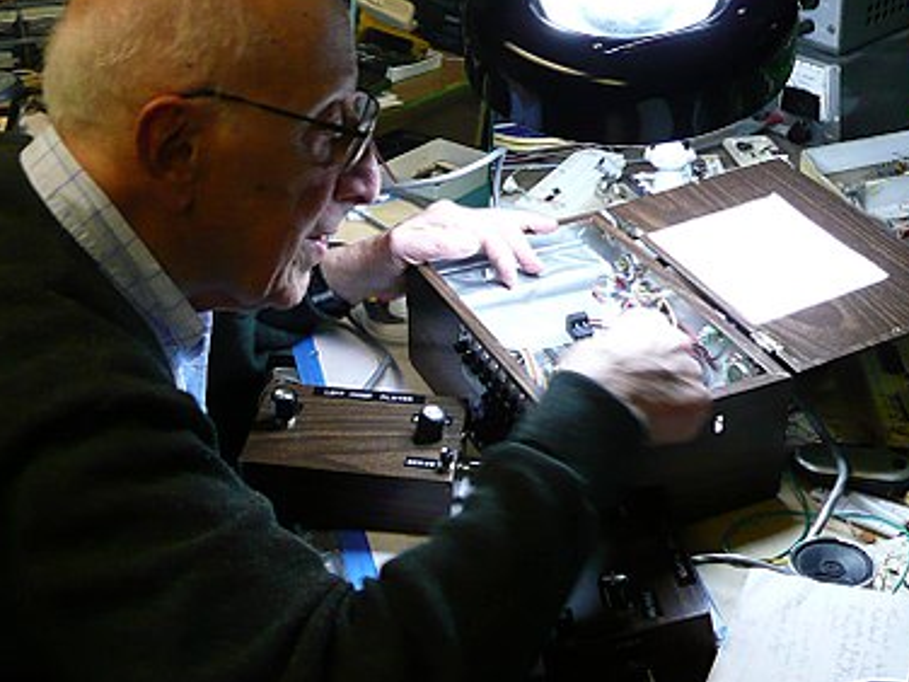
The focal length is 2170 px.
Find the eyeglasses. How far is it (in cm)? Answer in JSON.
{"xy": [342, 134], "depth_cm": 156.5}
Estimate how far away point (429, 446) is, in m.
1.805
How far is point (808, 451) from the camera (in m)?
1.860
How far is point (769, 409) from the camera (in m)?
1.766
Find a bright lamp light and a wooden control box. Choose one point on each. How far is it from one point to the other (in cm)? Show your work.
Bright lamp light: pixel (627, 22), depth ≈ 165.8 cm
Wooden control box: pixel (354, 455), depth ≈ 180.4 cm
Difference across the image ≈ 40.1 cm
Depth difference = 180.4 - 165.8 = 14.6 cm
Total distance = sqrt(difference across the image^2 + depth difference^2) = sqrt(40.1^2 + 14.6^2) = 42.7 cm
